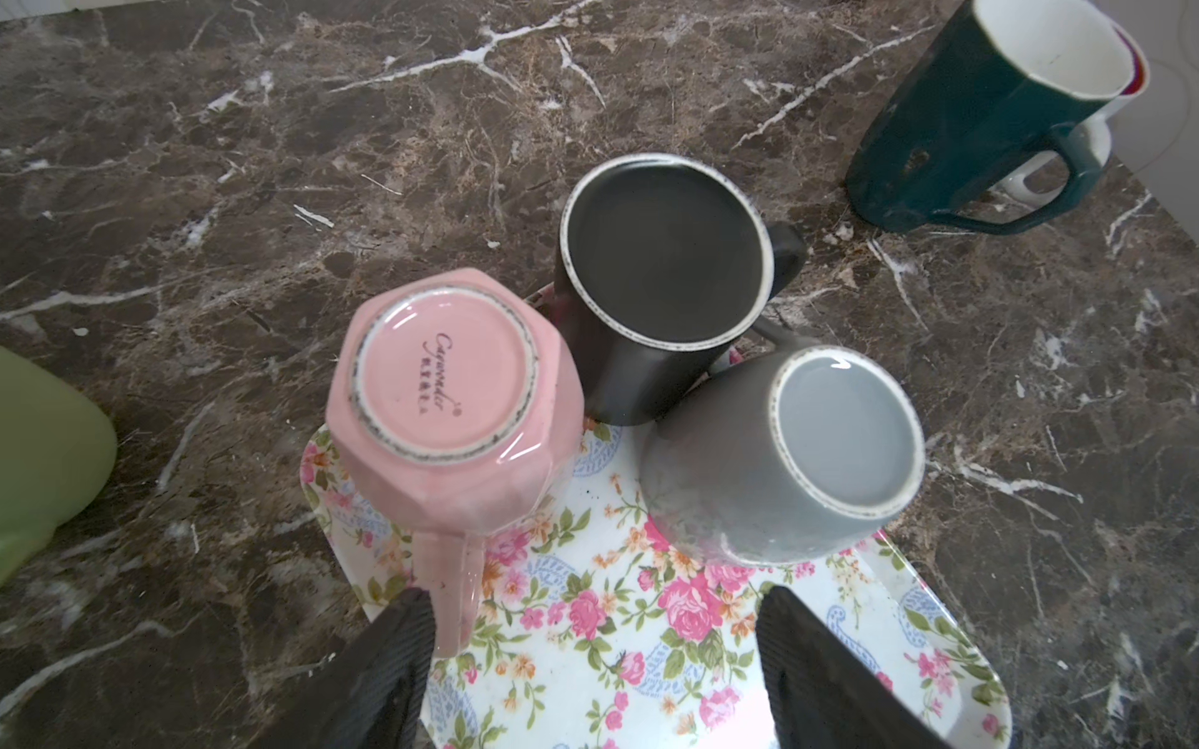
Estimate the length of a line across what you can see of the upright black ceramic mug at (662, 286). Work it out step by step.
True size ≈ 7.4 cm
Opposite edges: (572, 295), (773, 276)
Apparent size = sqrt((773 - 572)^2 + (295 - 276)^2) = 202 px
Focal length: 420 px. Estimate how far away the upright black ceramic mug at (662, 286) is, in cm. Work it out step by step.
Depth = focal length * true size / apparent size = 420 * 7.4 / 202 = 15.4 cm
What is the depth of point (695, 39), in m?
0.341
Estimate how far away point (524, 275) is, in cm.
25.2
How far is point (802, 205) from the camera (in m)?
0.300
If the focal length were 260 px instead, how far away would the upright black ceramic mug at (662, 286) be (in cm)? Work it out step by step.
Depth = focal length * true size / apparent size = 260 * 7.4 / 202 = 9.5 cm
